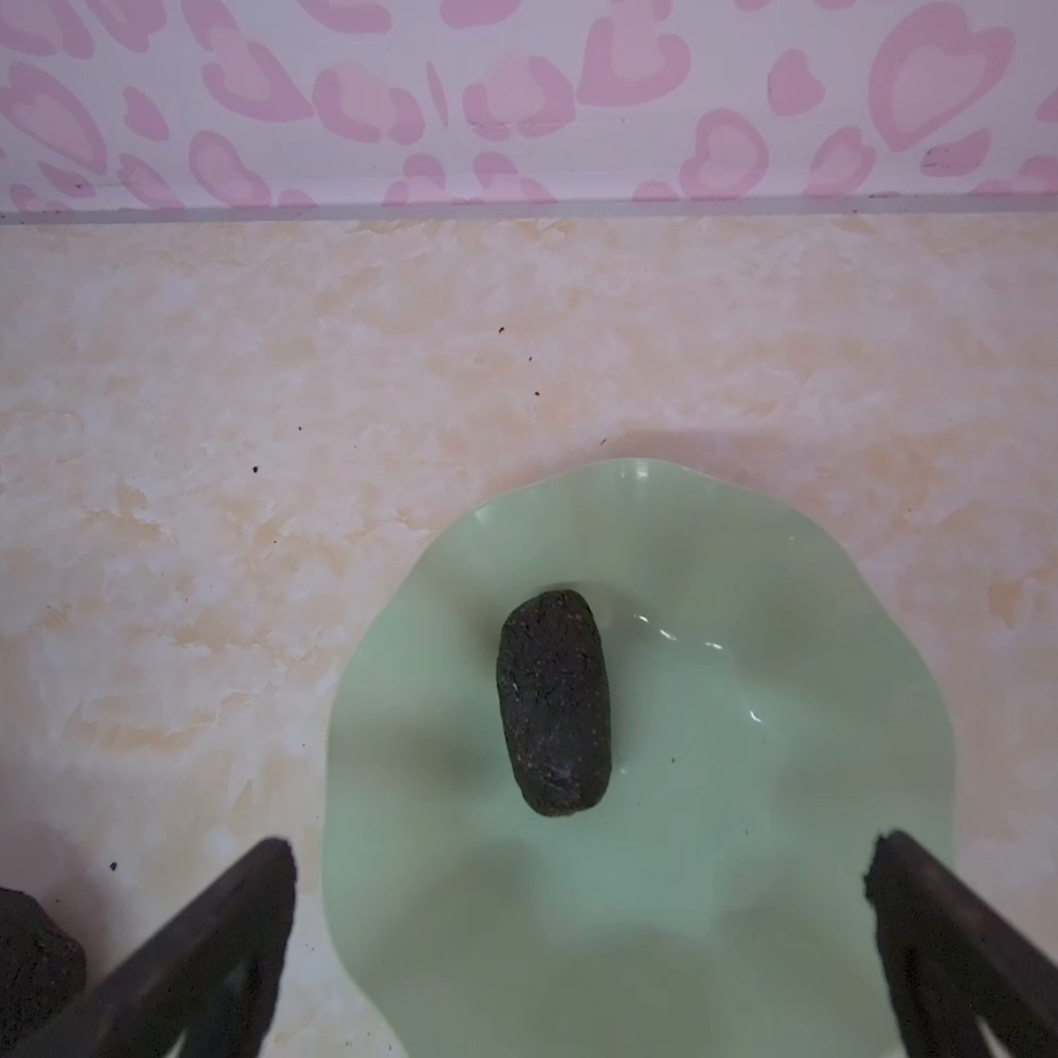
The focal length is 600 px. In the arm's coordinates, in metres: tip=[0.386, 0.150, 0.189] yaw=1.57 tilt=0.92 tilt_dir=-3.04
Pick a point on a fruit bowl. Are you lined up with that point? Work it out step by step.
Fruit bowl: at (662, 923)
Going straight down, the gripper lands at: (626, 847)
Offset right in the image ≈ 0.014 m
Offset up in the image ≈ -0.026 m
Image right, in the arm's axes = (cos(yaw), sin(yaw)) = (cos(1.57), sin(1.57)) = (0.001, 1.000)
Image up, in the arm's axes = (-sin(yaw), cos(yaw)) = (-1.000, 0.001)
Move = offset right · image right + offset up · image up = 0.014 · (0.001, 1.000) + (-0.026) · (-1.000, 0.001) = (0.026, 0.014) m
Target = tip + move = (0.386, 0.150) + (0.026, 0.014) = (0.412, 0.164) m
Length of the move = √(0.026² + 0.014²) = 0.030 m
Lined up (within 0.02 m)? 0.030 ≥ 0.02, so no
